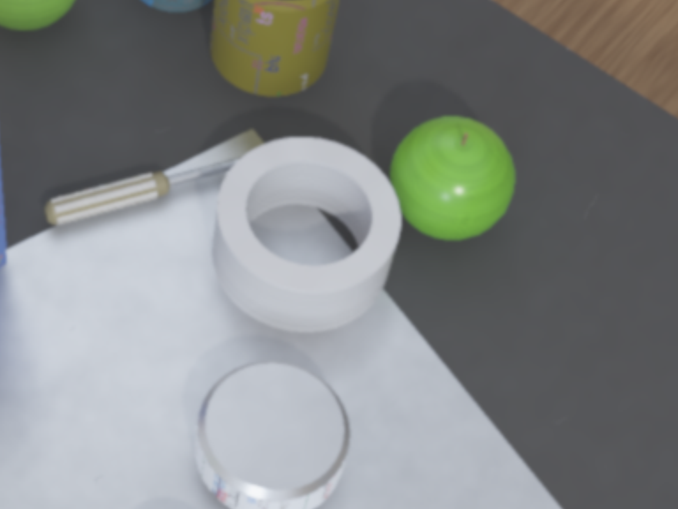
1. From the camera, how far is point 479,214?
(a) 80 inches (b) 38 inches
(b)
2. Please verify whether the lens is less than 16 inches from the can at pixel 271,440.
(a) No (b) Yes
(a)
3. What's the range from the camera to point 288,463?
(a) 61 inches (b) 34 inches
(b)
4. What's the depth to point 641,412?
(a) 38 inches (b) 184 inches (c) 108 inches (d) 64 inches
(a)
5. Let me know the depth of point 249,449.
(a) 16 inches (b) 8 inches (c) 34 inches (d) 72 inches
(c)
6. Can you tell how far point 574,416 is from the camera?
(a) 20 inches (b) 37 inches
(b)
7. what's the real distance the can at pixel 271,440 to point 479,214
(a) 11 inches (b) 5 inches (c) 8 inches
(c)
